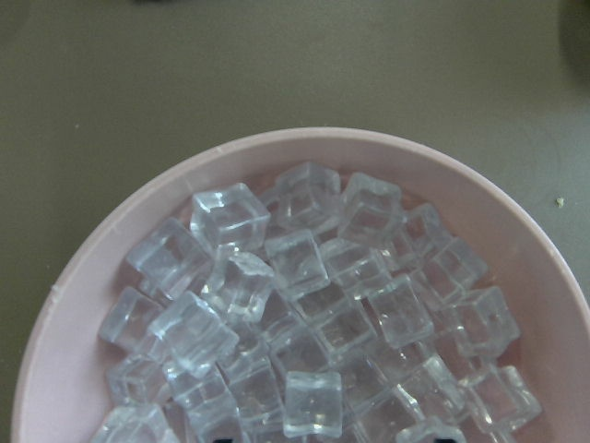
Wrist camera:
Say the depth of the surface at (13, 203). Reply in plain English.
The camera sees the surface at (13, 203) at a depth of 8.9 inches.

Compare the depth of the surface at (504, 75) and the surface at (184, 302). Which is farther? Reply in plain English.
When the surface at (504, 75) and the surface at (184, 302) are compared by camera distance, the farther is the surface at (504, 75).

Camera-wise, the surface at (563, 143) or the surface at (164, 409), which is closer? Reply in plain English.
Of the surface at (563, 143) and the surface at (164, 409), the lower depth value goes to the surface at (164, 409).

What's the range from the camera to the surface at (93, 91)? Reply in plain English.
The surface at (93, 91) sits 9.2 inches from the camera.

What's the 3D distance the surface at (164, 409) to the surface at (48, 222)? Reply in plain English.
Measured point to point, the surface at (164, 409) and the surface at (48, 222) are 4.8 inches apart.

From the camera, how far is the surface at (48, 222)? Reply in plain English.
From the lens, the surface at (48, 222) is about 9.0 inches away.

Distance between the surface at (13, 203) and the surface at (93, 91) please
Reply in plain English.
The 3D distance between the surface at (13, 203) and the surface at (93, 91) comes to 2.9 inches.

